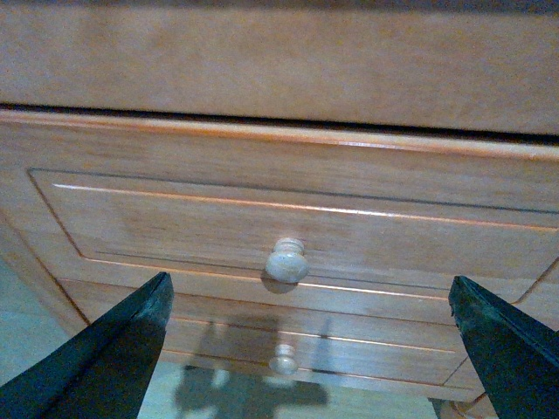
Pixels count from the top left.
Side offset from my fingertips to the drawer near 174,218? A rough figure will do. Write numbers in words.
seven centimetres left
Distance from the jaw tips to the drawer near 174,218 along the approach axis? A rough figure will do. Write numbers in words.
eight centimetres
